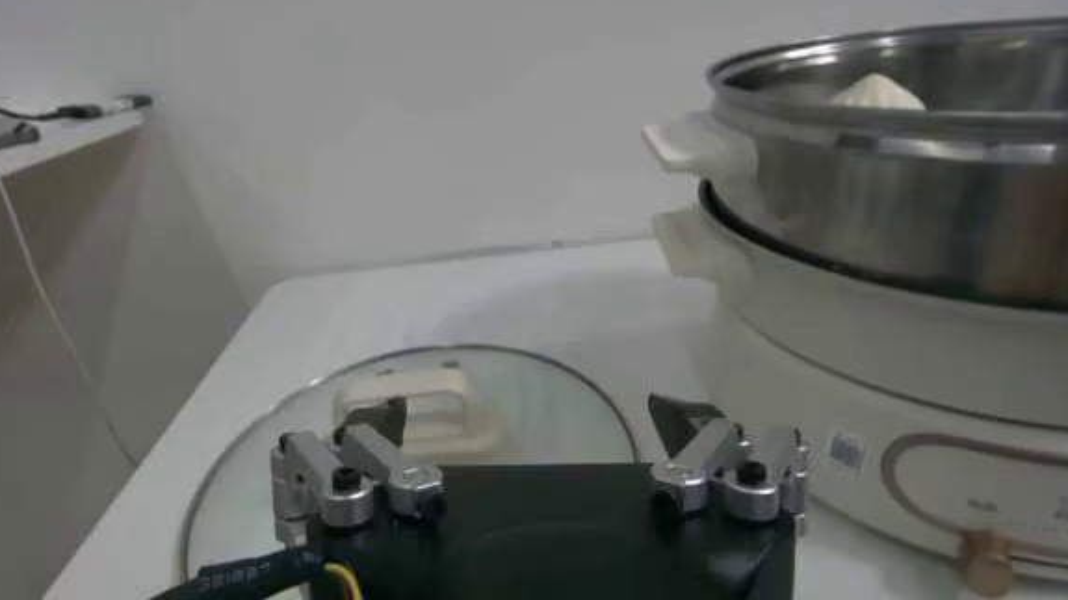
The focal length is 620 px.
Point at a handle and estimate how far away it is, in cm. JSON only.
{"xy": [697, 147], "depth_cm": 31.2}
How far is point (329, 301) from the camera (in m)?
0.66
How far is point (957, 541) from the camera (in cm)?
27.6
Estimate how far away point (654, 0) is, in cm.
60.2
